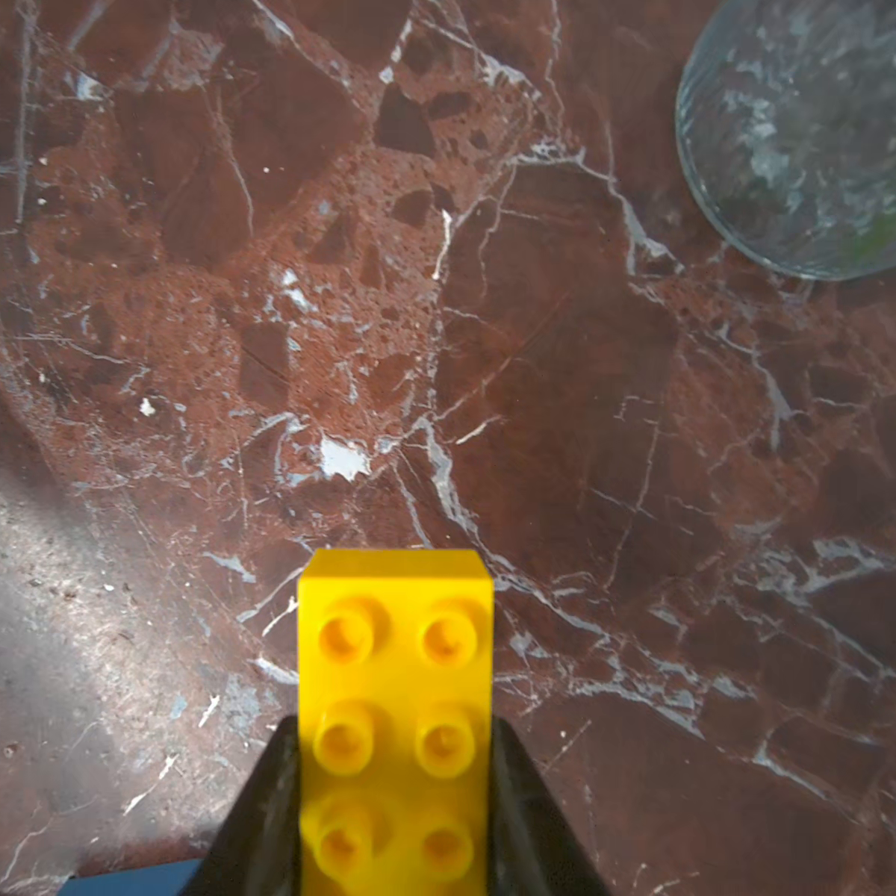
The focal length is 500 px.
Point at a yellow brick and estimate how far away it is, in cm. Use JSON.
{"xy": [394, 611], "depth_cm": 8.2}
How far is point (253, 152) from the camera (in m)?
0.204
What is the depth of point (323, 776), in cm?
8.2
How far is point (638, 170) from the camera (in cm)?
21.0
